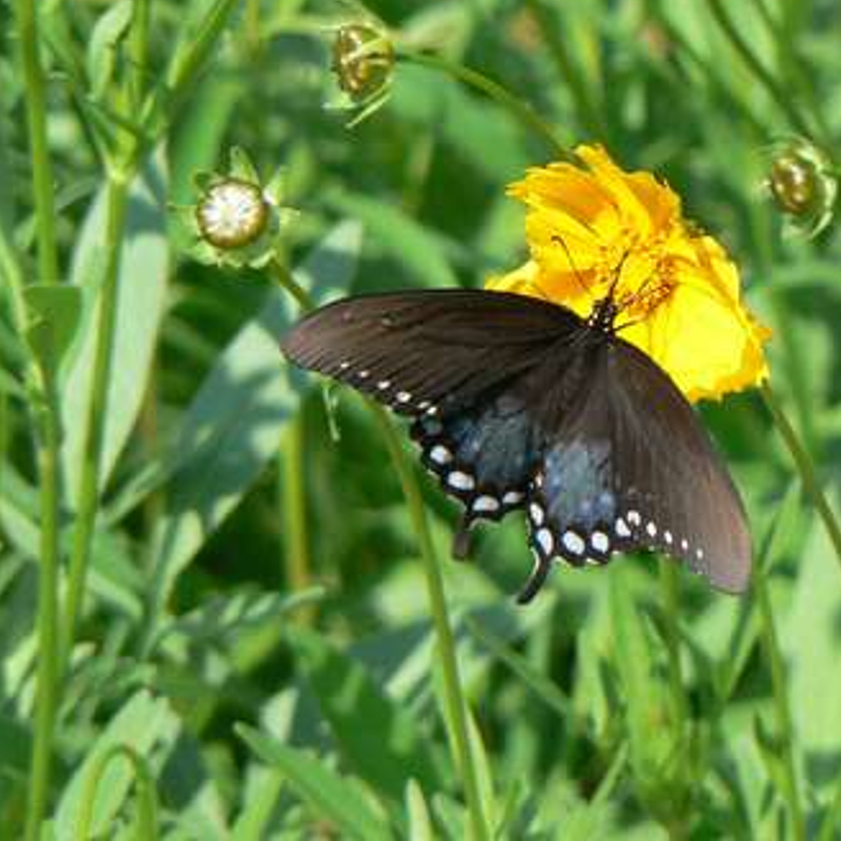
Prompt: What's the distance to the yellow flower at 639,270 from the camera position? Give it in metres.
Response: 0.650 metres

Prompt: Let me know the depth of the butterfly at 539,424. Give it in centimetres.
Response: 60.7 centimetres

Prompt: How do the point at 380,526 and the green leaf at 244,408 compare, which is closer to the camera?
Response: The green leaf at 244,408

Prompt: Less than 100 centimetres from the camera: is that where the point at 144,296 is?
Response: Yep

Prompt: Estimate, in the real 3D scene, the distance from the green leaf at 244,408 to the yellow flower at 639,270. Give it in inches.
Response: 4.6 inches

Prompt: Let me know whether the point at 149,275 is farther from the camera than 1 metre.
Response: Nope

